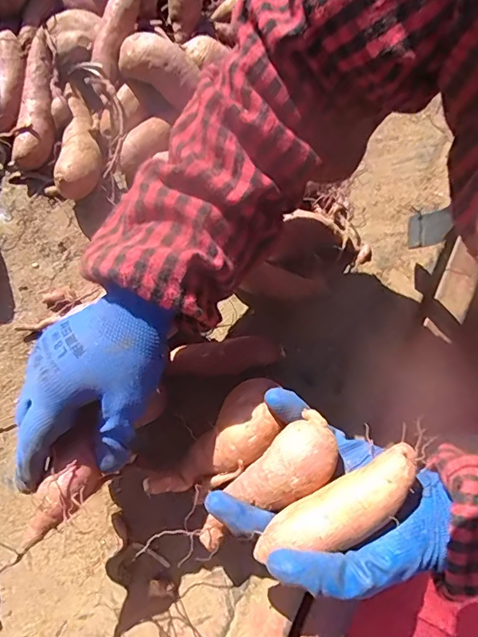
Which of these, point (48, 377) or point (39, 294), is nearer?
point (48, 377)

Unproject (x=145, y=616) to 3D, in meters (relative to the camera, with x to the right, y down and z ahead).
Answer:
(-0.079, 0.251, 0.362)

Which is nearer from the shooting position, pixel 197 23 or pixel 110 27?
pixel 110 27

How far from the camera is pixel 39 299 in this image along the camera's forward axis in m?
0.43

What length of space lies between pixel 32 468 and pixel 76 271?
0.22 metres

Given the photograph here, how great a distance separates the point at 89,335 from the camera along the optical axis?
27.6 centimetres

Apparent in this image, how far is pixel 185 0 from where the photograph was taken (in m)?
0.50

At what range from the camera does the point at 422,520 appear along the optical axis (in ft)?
0.98

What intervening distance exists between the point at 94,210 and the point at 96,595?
0.36 meters

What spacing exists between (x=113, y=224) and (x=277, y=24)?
15.3cm

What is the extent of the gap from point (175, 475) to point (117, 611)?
0.14 metres

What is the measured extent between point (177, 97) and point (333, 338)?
279 mm

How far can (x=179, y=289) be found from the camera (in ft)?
0.89

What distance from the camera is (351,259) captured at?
1.590ft

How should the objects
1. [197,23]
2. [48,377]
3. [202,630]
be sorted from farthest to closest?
[197,23] > [202,630] > [48,377]

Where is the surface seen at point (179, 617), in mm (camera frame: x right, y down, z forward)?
(-51, 253, 367)

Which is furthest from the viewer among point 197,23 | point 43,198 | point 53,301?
point 197,23

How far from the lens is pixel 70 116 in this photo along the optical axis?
0.47m

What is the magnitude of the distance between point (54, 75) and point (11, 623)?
511 mm

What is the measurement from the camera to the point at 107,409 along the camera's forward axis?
0.914ft

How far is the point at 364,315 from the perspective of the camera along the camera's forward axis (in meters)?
0.47

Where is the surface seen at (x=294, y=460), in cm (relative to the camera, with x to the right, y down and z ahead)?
(3.5, 9.5, 30.4)

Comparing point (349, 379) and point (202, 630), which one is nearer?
point (202, 630)
